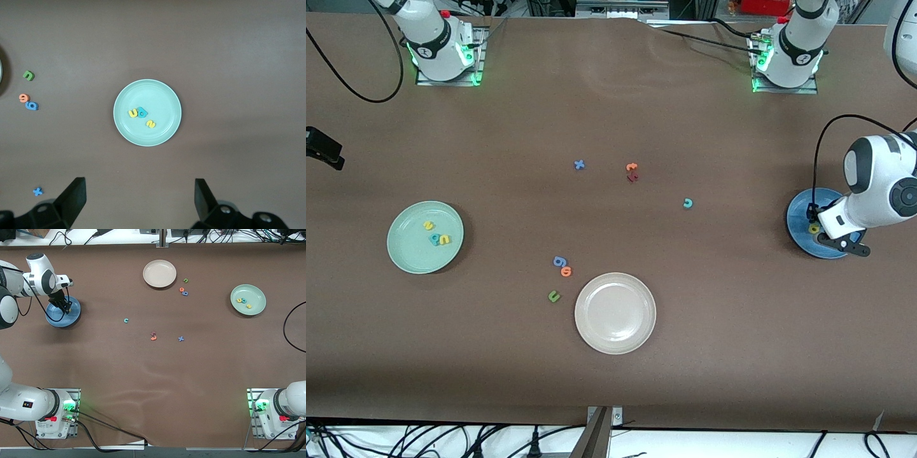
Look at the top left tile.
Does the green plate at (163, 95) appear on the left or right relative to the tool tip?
Going by the photo, right.

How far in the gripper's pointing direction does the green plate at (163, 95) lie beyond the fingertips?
Around 39.3 centimetres to go.

